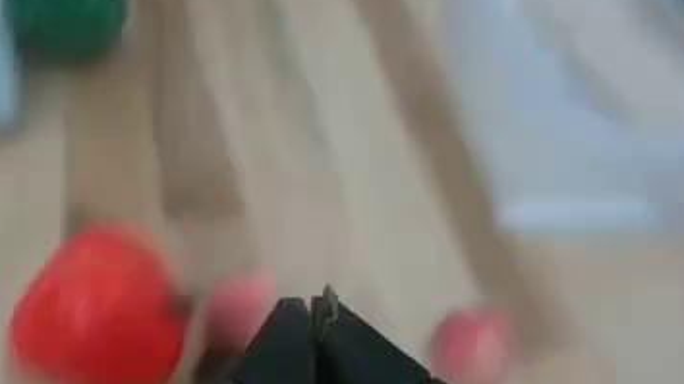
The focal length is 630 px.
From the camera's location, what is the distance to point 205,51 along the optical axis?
1.124 feet

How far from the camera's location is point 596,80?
389 mm

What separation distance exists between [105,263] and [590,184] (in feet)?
0.66

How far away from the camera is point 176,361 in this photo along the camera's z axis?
206mm

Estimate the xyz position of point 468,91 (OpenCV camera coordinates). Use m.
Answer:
(0.063, -0.051, 0.334)

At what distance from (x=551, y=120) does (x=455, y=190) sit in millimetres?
73

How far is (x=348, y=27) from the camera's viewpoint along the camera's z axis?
37.8cm

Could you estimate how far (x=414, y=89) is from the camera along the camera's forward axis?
354 millimetres

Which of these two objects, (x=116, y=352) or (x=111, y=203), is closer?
(x=116, y=352)

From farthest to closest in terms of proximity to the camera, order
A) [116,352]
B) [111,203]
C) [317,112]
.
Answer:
[317,112] > [111,203] > [116,352]

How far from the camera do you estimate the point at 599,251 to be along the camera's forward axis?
307 mm

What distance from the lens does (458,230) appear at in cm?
29.9

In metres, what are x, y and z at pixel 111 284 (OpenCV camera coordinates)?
(-0.073, 0.029, 0.189)

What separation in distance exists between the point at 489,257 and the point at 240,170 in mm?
120

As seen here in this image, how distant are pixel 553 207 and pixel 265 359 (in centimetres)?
25.7

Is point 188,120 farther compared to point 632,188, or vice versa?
point 188,120

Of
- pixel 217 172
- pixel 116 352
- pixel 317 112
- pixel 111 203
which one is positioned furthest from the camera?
pixel 317 112

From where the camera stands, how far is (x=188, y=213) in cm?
27.4

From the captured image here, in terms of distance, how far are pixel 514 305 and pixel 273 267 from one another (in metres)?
0.10

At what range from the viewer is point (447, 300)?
274mm

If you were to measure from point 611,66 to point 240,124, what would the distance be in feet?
0.75

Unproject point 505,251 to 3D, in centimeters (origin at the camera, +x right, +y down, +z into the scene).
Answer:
(7.3, 2.7, 29.7)

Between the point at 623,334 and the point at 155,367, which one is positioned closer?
the point at 155,367
